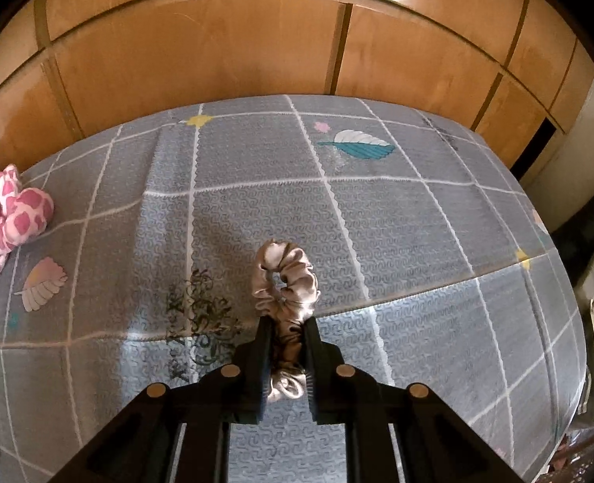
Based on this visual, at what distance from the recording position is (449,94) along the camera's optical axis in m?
0.334

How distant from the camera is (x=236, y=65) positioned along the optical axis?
0.800 ft

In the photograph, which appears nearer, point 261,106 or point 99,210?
point 99,210

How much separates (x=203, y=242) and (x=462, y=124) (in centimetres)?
57.0

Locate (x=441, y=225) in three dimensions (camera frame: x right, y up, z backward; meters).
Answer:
(0.126, 0.016, -0.185)

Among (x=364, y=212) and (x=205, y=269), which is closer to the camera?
(x=205, y=269)

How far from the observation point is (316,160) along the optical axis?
204 mm

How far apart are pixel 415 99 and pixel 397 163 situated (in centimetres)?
24.0

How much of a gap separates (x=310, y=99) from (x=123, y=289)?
28.9 cm

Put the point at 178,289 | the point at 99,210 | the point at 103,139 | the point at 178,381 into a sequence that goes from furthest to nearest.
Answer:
the point at 103,139
the point at 99,210
the point at 178,289
the point at 178,381

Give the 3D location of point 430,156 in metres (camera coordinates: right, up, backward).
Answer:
(0.158, 0.103, -0.244)

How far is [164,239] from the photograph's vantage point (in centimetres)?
14.5

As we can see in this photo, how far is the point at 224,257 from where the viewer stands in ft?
0.473

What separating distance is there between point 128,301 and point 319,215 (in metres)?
0.140

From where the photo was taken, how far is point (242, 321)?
0.124 meters

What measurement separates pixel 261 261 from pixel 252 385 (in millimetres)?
62

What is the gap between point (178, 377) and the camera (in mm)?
101

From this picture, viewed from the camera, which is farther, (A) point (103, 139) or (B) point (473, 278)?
(A) point (103, 139)

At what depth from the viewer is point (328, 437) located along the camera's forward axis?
0.306 feet

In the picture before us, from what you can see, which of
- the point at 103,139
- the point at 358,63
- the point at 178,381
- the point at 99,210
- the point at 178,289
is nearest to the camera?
the point at 178,381

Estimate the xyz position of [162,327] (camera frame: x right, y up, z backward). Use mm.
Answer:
(-75, -47, -115)

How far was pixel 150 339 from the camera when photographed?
0.110 meters

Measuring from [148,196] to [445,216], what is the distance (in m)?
0.254
